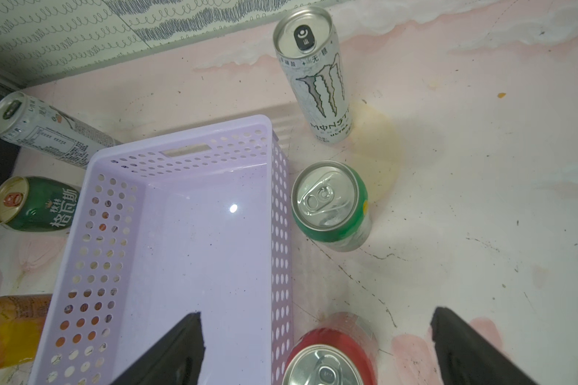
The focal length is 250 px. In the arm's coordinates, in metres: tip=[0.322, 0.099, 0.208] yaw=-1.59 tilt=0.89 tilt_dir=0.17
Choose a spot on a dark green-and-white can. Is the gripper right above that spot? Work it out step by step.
Dark green-and-white can: at (330, 195)
Going straight down, the gripper lands at: (358, 306)
Offset right in the image ~ -0.007 m
Offset up in the image ~ 0.078 m
Image right, in the arm's axes = (cos(yaw), sin(yaw)) = (cos(-1.59), sin(-1.59)) = (-0.019, -1.000)
Image up, in the arm's axes = (-sin(yaw), cos(yaw)) = (1.000, -0.019)
Move = offset right * image right + offset up * image up = -0.007 * (-0.019, -1.000) + 0.078 * (1.000, -0.019) = (0.078, 0.006) m
Goal = tip + move = (0.322, 0.099) + (0.078, 0.006) = (0.400, 0.105) m
Length of the move = sqrt(0.078**2 + 0.006**2) = 0.078 m
Lined up (within 0.02 m)? 0.078 >= 0.02, so no
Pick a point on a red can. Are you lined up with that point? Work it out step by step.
Red can: at (330, 377)
Going straight down, the gripper lands at: (358, 306)
Offset right in the image ~ -0.010 m
Offset up in the image ~ -0.035 m
Image right, in the arm's axes = (cos(yaw), sin(yaw)) = (cos(-1.59), sin(-1.59)) = (-0.019, -1.000)
Image up, in the arm's axes = (-sin(yaw), cos(yaw)) = (1.000, -0.019)
Move = offset right * image right + offset up * image up = -0.010 * (-0.019, -1.000) + (-0.035) * (1.000, -0.019) = (-0.035, 0.011) m
Goal = tip + move = (0.322, 0.099) + (-0.035, 0.011) = (0.287, 0.110) m
Length of the move = sqrt((-0.035)**2 + 0.011**2) = 0.037 m
Lined up (within 0.02 m)? 0.037 >= 0.02, so no
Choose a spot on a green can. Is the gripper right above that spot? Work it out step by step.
Green can: at (33, 202)
Going straight down, the gripper lands at: (358, 306)
Offset right in the image ~ -0.360 m
Offset up in the image ~ 0.101 m
Image right, in the arm's axes = (cos(yaw), sin(yaw)) = (cos(-1.59), sin(-1.59)) = (-0.019, -1.000)
Image up, in the arm's axes = (-sin(yaw), cos(yaw)) = (1.000, -0.019)
Move = offset right * image right + offset up * image up = -0.360 * (-0.019, -1.000) + 0.101 * (1.000, -0.019) = (0.108, 0.358) m
Goal = tip + move = (0.322, 0.099) + (0.108, 0.358) = (0.430, 0.457) m
Length of the move = sqrt(0.108**2 + 0.358**2) = 0.374 m
Lined up (within 0.02 m)? 0.374 >= 0.02, so no
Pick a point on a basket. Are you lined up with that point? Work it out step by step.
Basket: at (178, 244)
Going straight down, the gripper lands at: (358, 306)
Offset right in the image ~ -0.244 m
Offset up in the image ~ 0.070 m
Image right, in the arm's axes = (cos(yaw), sin(yaw)) = (cos(-1.59), sin(-1.59)) = (-0.019, -1.000)
Image up, in the arm's axes = (-sin(yaw), cos(yaw)) = (1.000, -0.019)
Move = offset right * image right + offset up * image up = -0.244 * (-0.019, -1.000) + 0.070 * (1.000, -0.019) = (0.075, 0.243) m
Goal = tip + move = (0.322, 0.099) + (0.075, 0.243) = (0.397, 0.342) m
Length of the move = sqrt(0.075**2 + 0.243**2) = 0.254 m
Lined up (within 0.02 m)? 0.254 >= 0.02, so no
